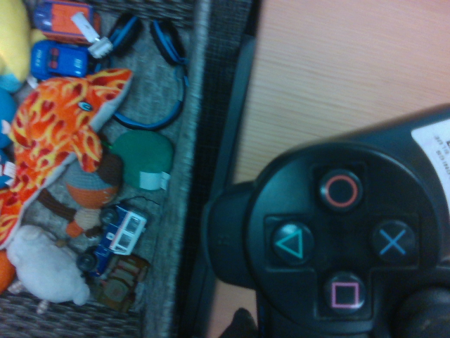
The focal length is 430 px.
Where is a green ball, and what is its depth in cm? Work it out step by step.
Position in the image: (145, 151)
Edge pixels: (137, 187), (144, 131)
Size in pixels = √((144 - 137)² + (187 - 131)²) = 56 px
Real size ≈ 8.6 cm
Distance from the camera = focal length × real size / size in pixels = 430 × 8.6 / 56 = 66.0 cm
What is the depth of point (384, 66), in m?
0.244
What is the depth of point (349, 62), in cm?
24.2
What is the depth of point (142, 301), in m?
0.670
